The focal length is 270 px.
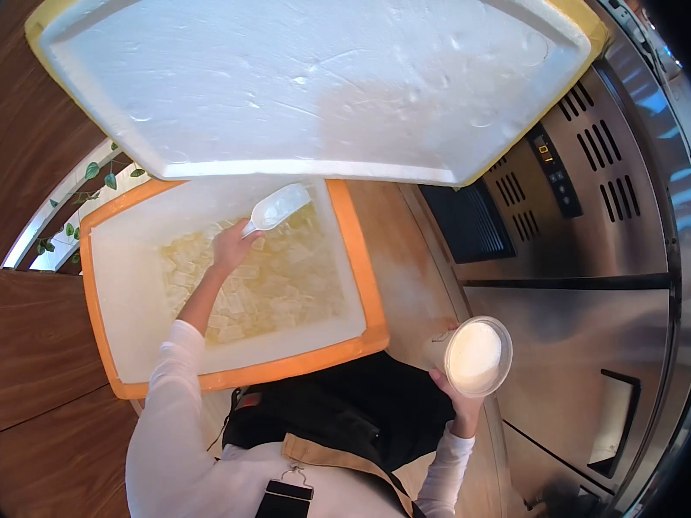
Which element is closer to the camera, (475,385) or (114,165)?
(475,385)

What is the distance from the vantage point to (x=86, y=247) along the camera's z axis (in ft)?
1.117

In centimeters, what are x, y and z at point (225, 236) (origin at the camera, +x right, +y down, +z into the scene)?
(-24.2, -4.7, 49.9)

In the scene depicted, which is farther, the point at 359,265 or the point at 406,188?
the point at 406,188

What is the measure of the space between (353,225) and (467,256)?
0.319m

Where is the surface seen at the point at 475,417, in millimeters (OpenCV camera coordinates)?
(190, 223, 295)

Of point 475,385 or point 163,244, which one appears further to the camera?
point 163,244

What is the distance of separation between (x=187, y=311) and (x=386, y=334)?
0.334m

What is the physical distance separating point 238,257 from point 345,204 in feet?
0.812

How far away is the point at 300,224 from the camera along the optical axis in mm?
704

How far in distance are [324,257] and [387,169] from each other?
34.8cm

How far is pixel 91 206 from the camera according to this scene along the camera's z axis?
68.1cm

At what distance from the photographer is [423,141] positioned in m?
0.301

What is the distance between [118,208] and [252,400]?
18.09 inches

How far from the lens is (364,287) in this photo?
16.07 inches

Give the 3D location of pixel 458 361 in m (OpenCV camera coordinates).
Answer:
(0.135, 0.119, 0.275)

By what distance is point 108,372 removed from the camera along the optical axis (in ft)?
1.077

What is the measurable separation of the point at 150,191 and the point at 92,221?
0.158 m

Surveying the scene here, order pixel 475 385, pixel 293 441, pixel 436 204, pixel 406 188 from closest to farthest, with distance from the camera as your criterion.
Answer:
pixel 293 441
pixel 475 385
pixel 436 204
pixel 406 188

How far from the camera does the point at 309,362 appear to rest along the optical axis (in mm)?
391

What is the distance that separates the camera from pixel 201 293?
16.45 inches

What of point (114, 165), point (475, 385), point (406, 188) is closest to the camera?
point (475, 385)

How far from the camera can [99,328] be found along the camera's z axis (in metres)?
0.335
